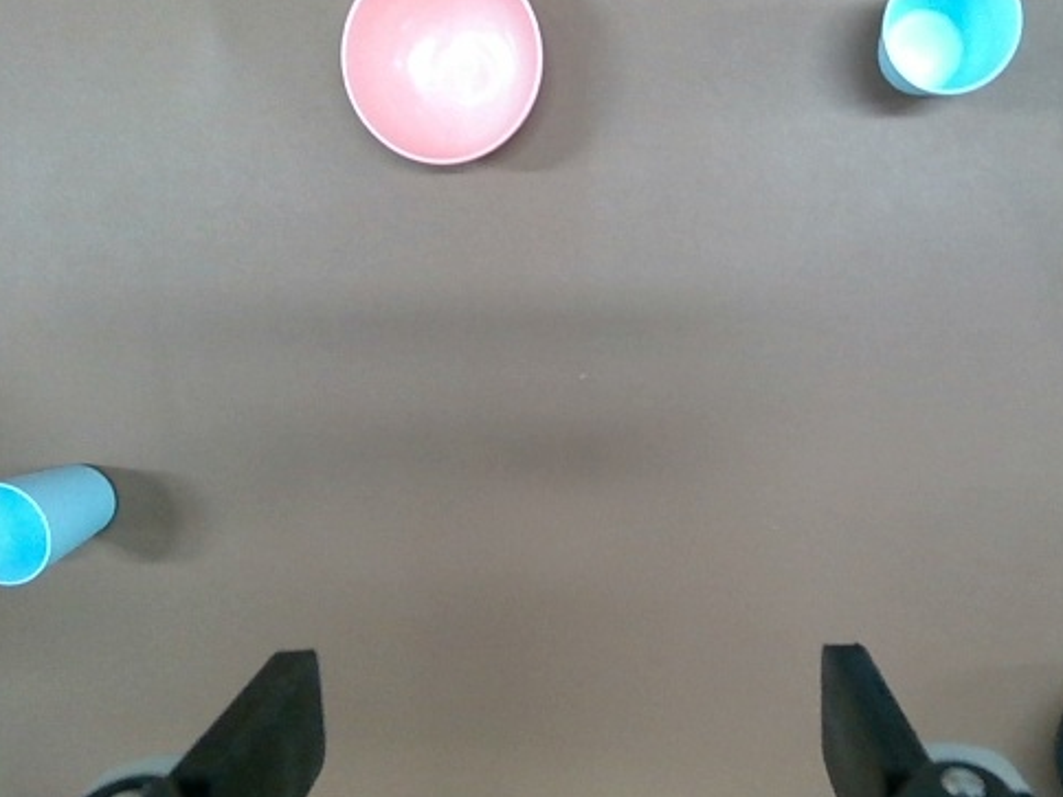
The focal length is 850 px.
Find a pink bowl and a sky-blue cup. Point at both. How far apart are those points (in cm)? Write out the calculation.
Pink bowl: pixel (442, 42), depth ≈ 59.5 cm
Sky-blue cup: pixel (949, 31), depth ≈ 55.7 cm
Gap in the image plane ≈ 34.2 cm
Depth gap = 59.5 - 55.7 = 3.8 cm
Straight-line distance = √(gap in the image plane² + depth gap²) = √(34.2² + 3.8²) = 34.4 cm
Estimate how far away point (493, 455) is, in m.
0.65
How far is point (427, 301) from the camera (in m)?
0.63
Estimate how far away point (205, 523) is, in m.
0.69
